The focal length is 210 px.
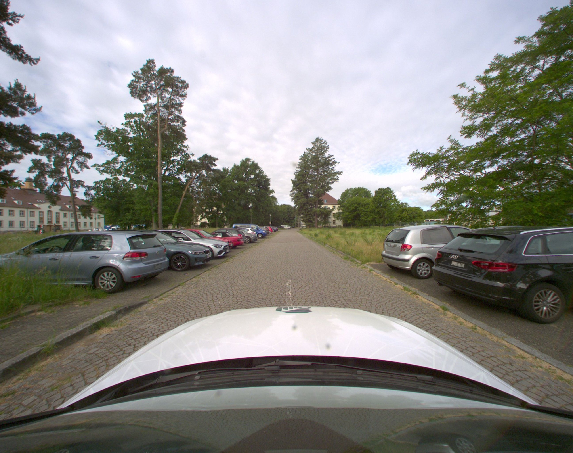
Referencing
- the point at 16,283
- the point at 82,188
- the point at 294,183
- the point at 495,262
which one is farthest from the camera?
the point at 294,183

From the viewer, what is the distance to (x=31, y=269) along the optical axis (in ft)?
14.5

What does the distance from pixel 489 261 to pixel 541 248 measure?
0.77 meters

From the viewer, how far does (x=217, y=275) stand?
6.94m

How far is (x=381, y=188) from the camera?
58221mm

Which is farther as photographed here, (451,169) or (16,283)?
(451,169)

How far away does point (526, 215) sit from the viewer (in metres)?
7.84

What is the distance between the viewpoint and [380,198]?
2239 inches

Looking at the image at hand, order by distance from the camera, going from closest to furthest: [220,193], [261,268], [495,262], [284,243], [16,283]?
[495,262] → [16,283] → [261,268] → [284,243] → [220,193]

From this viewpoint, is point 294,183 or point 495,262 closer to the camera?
point 495,262

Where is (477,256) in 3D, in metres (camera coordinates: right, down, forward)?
(3.22, 0.52, 3.69)

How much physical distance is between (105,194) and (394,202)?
81005 mm

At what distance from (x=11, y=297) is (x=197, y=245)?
4827 millimetres

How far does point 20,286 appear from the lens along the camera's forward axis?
12.6 ft

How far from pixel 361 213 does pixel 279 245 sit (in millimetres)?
64065

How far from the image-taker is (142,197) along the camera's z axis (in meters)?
47.7

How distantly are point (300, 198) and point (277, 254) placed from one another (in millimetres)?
59361

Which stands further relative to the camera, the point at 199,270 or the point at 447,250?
the point at 199,270

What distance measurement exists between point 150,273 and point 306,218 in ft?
210

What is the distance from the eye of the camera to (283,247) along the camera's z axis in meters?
14.9

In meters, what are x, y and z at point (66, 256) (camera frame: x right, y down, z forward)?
(-4.93, 0.67, 4.72)

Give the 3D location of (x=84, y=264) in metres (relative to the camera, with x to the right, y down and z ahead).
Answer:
(-4.75, 0.89, 4.96)

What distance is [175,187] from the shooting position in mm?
52040
